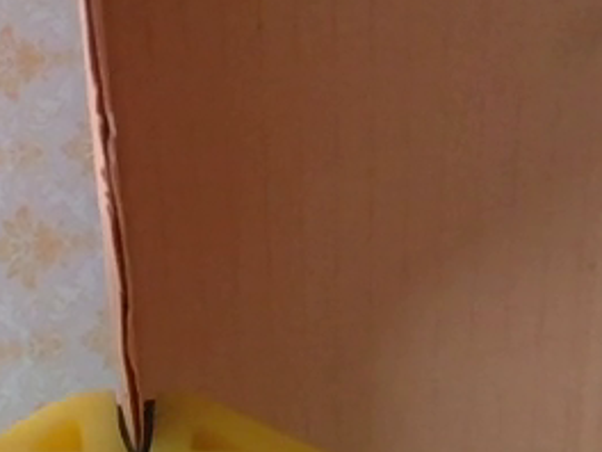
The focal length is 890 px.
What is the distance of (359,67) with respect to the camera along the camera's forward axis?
0.324 feet

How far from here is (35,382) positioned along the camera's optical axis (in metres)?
0.631

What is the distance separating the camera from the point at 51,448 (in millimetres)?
79

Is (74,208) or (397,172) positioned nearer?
(397,172)

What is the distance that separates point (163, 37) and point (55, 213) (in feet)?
1.903

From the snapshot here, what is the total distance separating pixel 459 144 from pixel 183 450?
0.047 m

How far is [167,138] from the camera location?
0.314ft

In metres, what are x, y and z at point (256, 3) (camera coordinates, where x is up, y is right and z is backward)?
(0.023, -0.005, -0.093)

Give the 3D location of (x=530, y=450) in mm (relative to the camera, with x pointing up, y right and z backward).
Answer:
(-28, 28, -125)

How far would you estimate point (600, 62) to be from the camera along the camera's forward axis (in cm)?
10.4

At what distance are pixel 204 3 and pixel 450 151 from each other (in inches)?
1.32

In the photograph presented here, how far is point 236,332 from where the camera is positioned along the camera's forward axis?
0.108 m

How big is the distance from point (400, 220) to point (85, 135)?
57.9cm

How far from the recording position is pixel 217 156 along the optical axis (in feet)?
0.325

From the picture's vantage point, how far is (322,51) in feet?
0.319

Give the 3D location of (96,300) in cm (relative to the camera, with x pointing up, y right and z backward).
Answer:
(-5.4, -14.8, -64.6)

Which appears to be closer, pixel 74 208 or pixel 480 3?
pixel 480 3

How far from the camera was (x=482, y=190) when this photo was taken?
10.8cm

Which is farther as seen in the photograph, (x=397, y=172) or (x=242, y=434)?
(x=397, y=172)

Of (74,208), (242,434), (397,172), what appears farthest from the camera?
(74,208)

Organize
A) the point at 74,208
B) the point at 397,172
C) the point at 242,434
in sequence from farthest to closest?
the point at 74,208
the point at 397,172
the point at 242,434
